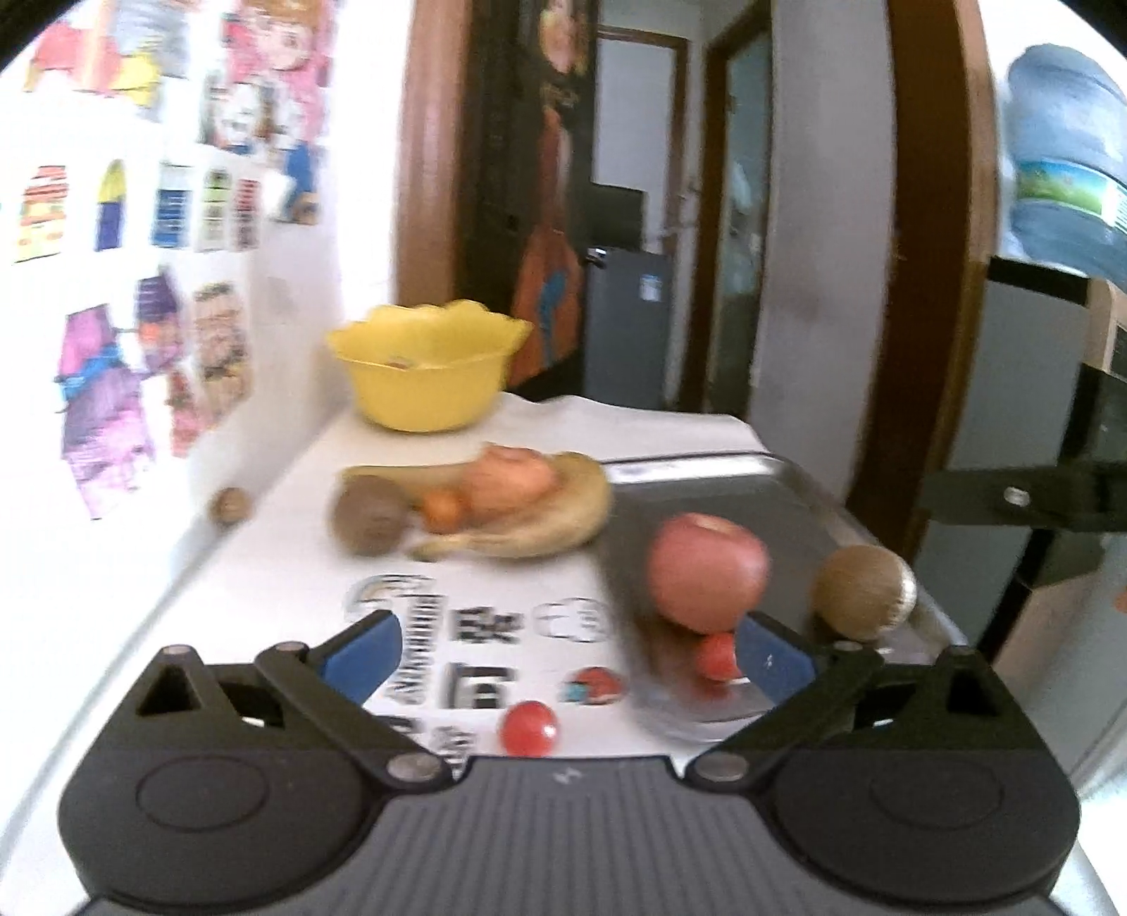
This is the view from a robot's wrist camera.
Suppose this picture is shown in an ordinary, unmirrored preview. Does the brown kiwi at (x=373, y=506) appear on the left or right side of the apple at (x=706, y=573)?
Left.
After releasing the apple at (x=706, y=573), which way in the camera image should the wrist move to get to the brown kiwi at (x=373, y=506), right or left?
Left.
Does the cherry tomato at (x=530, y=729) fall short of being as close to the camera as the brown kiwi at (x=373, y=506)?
No.
